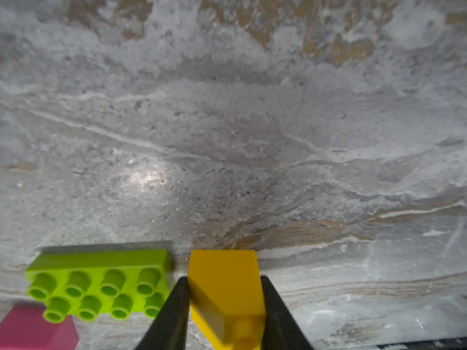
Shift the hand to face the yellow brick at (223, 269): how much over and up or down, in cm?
left by 0.1 / up by 1.4

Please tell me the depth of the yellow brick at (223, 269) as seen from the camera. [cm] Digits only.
8.8

